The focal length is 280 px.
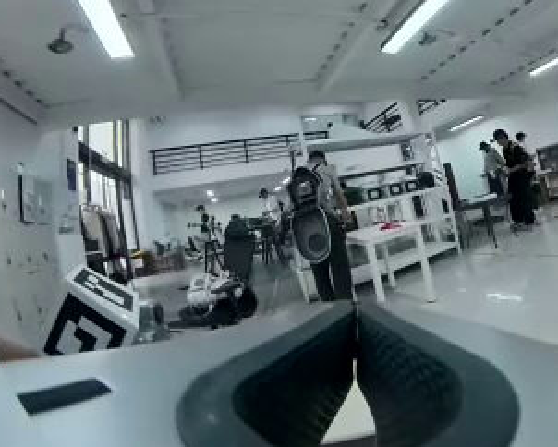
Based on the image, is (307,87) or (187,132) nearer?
(307,87)

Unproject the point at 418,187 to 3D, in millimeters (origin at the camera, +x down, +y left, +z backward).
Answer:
(-468, -1944, -3567)

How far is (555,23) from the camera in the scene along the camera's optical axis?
1.916 meters

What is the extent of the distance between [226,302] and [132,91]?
292.4 cm

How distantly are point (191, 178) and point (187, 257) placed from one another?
199.3 cm

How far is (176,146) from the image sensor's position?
572.4 centimetres

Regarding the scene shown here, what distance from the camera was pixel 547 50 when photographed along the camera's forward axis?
2587 millimetres

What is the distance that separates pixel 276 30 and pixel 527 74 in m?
4.509

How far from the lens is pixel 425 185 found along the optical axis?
11.705 ft

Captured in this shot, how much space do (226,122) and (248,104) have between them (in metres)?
2.133

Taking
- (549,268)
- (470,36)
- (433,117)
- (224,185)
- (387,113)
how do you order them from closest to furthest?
1. (549,268)
2. (470,36)
3. (433,117)
4. (387,113)
5. (224,185)

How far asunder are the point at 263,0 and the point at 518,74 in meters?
4.604

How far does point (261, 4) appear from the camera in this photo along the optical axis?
6.848 ft

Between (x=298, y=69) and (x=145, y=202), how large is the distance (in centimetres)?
475.5

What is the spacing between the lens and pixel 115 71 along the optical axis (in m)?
2.829

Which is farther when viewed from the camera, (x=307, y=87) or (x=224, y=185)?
(x=224, y=185)

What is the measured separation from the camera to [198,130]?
5.653m

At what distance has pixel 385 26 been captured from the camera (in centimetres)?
227.4

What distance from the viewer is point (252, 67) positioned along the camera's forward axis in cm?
320.9

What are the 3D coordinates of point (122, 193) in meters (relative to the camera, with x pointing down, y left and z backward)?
(-0.619, 3.796, -6.675)

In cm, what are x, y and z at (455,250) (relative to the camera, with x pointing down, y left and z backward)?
(49.1, -257.1, -364.3)

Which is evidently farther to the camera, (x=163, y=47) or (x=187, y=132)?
(x=187, y=132)

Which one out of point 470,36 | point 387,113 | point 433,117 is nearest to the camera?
point 470,36
